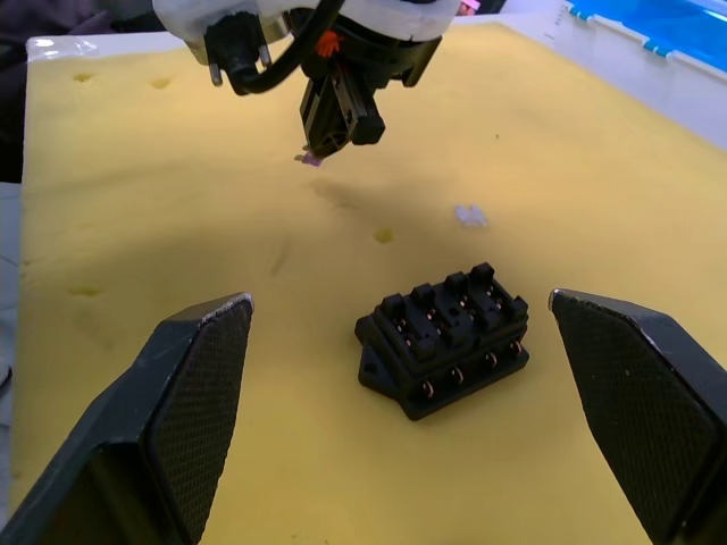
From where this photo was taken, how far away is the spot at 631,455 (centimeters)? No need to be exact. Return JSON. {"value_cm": 8}
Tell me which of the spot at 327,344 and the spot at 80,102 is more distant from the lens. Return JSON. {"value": "spot at 80,102"}
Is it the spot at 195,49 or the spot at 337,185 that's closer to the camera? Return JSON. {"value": "spot at 195,49"}
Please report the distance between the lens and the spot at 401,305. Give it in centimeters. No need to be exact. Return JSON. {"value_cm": 19}
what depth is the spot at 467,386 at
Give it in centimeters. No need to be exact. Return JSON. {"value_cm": 19}
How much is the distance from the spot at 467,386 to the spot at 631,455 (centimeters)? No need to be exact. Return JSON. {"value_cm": 12}
